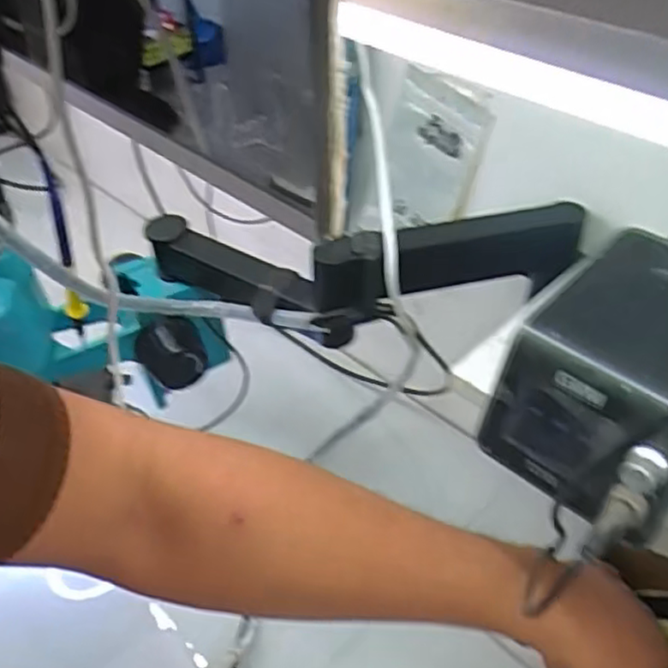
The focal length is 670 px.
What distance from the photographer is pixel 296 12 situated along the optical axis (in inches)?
6.37

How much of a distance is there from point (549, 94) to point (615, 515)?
0.556 ft

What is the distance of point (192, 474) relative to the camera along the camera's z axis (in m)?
0.313

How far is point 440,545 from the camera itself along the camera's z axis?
35.5 centimetres

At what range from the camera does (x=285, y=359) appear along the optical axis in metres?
0.782

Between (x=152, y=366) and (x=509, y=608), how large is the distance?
333 millimetres

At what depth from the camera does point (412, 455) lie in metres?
0.734

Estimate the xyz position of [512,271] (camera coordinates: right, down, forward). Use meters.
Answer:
(0.127, -0.045, 0.475)

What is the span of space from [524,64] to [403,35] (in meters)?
0.041

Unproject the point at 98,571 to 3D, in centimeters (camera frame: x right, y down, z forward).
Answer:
(-11.4, 11.5, 32.6)

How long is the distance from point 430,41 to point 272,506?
218 millimetres

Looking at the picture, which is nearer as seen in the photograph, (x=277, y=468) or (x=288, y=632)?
(x=277, y=468)

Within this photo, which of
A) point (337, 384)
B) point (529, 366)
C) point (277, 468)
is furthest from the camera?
point (337, 384)

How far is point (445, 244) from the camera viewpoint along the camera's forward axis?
44.0 cm

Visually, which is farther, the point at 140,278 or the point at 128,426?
the point at 140,278

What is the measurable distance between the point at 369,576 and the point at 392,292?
0.196 m

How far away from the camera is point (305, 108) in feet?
0.739

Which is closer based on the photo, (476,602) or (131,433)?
(131,433)

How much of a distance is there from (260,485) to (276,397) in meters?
0.487

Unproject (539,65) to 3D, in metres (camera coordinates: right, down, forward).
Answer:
(0.053, -0.069, 0.172)

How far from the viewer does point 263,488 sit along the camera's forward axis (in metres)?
0.322

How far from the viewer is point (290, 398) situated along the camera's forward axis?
80.0cm

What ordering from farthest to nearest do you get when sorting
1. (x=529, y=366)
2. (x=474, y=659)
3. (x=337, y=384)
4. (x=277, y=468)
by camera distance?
(x=337, y=384), (x=474, y=659), (x=277, y=468), (x=529, y=366)
